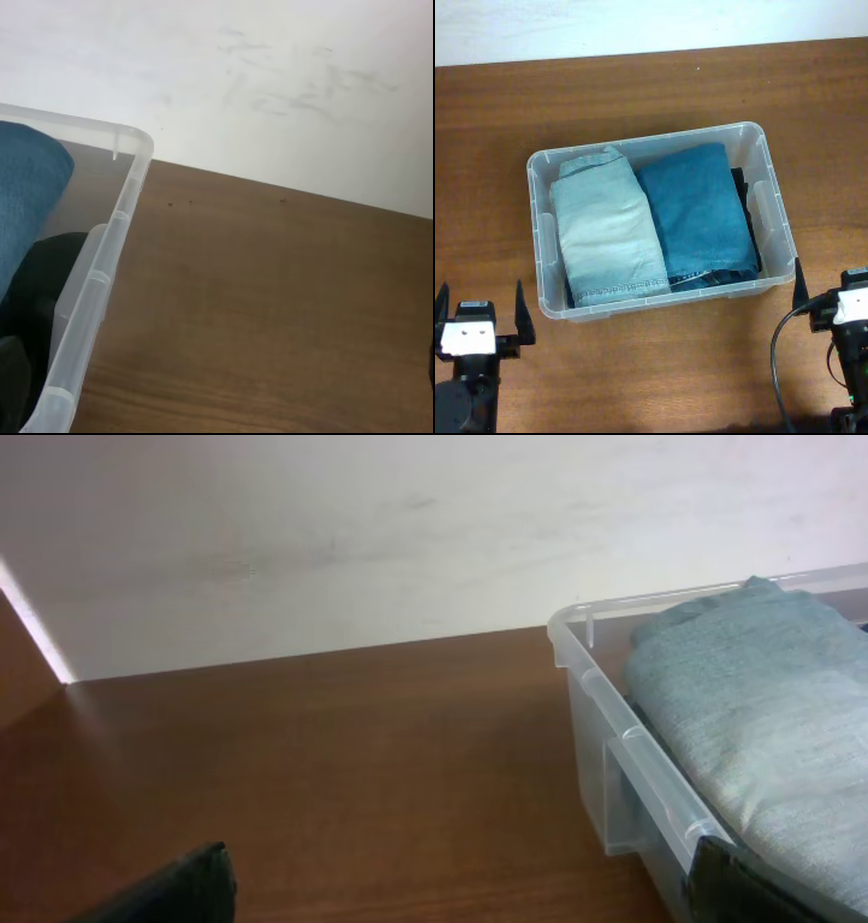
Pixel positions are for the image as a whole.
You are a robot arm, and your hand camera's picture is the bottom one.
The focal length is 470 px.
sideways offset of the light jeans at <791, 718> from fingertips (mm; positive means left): -144
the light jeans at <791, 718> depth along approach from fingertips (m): 0.11
